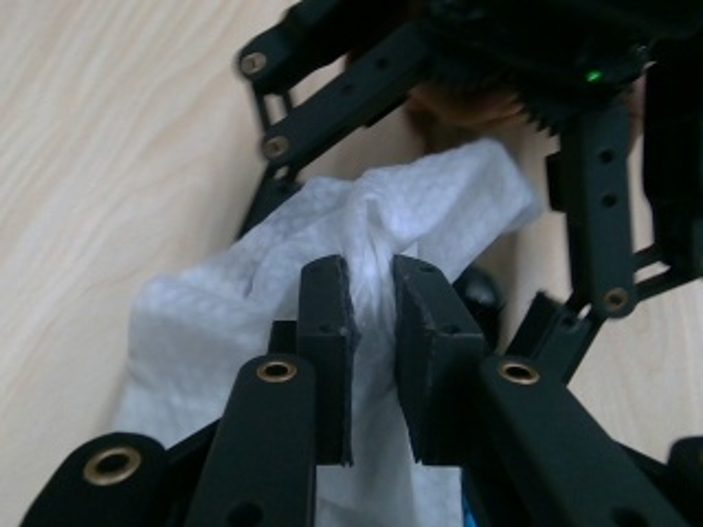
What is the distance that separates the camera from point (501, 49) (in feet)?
0.356

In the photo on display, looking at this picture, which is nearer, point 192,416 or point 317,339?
point 317,339

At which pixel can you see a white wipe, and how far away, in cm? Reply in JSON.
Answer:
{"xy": [222, 319], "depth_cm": 10.1}

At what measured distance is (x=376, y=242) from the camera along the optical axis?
0.103 meters

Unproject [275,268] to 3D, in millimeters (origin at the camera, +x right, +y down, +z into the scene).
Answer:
(-17, 1, 108)

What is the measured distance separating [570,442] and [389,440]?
0.044 m

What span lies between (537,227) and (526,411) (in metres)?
0.136

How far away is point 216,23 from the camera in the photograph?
21.8cm

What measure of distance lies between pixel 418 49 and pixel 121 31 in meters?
0.157

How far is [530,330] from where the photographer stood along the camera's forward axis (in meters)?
0.124

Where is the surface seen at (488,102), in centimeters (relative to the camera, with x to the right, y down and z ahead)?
(4.0, -4.7, 14.1)

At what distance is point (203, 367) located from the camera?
4.23 inches

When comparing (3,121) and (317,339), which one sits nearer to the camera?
(317,339)

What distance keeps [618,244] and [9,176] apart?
0.189 metres

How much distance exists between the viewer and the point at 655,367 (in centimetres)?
16.2

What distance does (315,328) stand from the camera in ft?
0.247

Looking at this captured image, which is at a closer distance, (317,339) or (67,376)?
(317,339)

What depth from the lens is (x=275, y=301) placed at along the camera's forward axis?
10.6 centimetres
